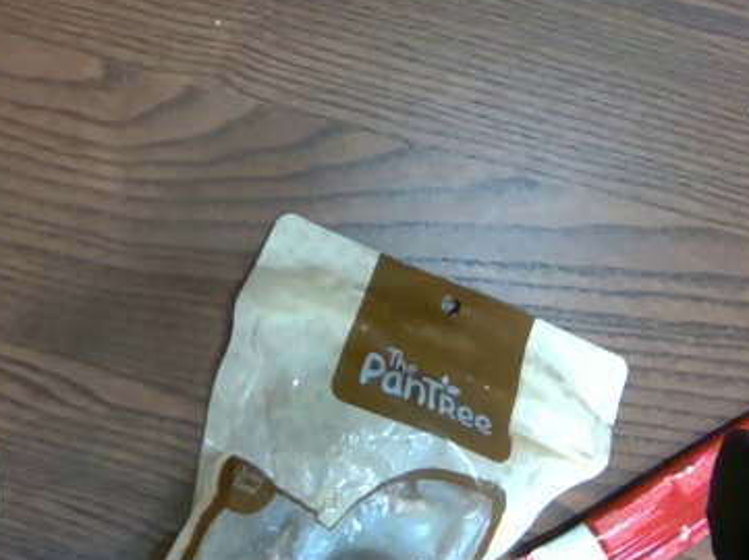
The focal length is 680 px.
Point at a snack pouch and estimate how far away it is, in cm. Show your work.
Location: (393, 415)
Edge pixels: (210, 404), (543, 505)
Size in pixels = √((543 − 210)² + (505 − 404)²) = 348 px
Actual size ≈ 13.4 cm
Depth = focal length × actual size / size in pixels = 680 × 13.4 / 348 = 26.2 cm
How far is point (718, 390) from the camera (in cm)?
28.0
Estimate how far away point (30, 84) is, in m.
0.281
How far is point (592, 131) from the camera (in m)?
0.287
